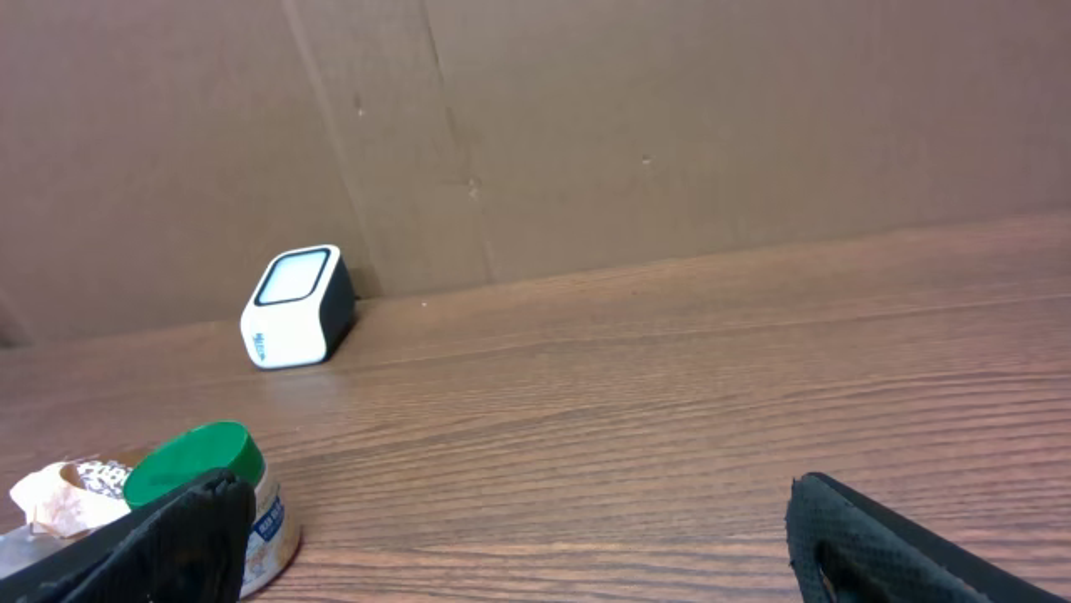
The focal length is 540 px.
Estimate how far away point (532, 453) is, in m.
0.375
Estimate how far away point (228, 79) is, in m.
0.598
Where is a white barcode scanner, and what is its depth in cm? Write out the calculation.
Position in the image: (298, 315)
Opposite edges: (242, 316), (353, 298)
Apparent span = sqrt((353 - 242)**2 + (316 - 298)**2) = 112 px
Real span ~ 11.5 cm
Distance = focal length * real span / apparent span = 540 * 11.5 / 112 = 55.4 cm
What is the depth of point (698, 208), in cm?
58.7
